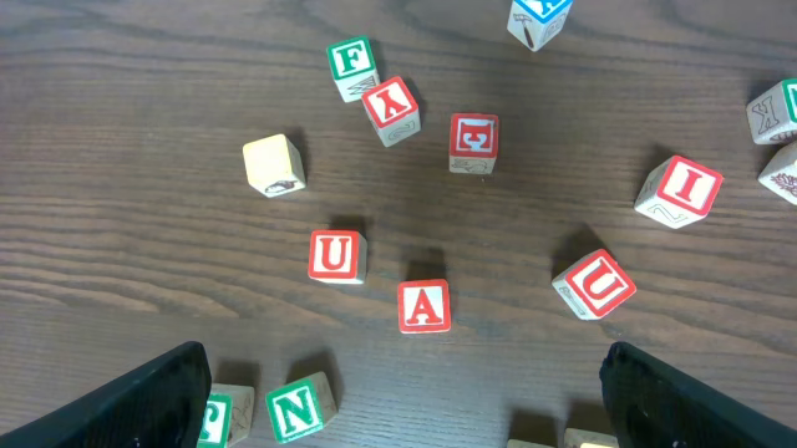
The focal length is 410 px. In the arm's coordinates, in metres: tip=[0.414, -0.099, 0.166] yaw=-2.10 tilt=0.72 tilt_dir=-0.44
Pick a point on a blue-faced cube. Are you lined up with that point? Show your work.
Blue-faced cube: pixel (538, 25)
Where the gripper would land if lowered straight down: (419, 345)
Gap right in the image ≈ 0.084 m
Gap up in the image ≈ 0.213 m
Image right, in the arm's axes = (cos(yaw), sin(yaw)) = (cos(-2.10), sin(-2.10)) = (-0.505, -0.863)
Image up, in the arm's axes = (-sin(yaw), cos(yaw)) = (0.863, -0.505)
Move = gap right * image right + gap up * image up = 0.084 * (-0.505, -0.863) + 0.213 * (0.863, -0.505) = (0.141, -0.180) m
Goal = tip + move = (0.414, -0.099) + (0.141, -0.180) = (0.555, -0.279) m
Length of the move = sqrt(0.141^2 + (-0.180)^2) = 0.229 m
Lined up (within 0.02 m)? 0.229 >= 0.02, so no
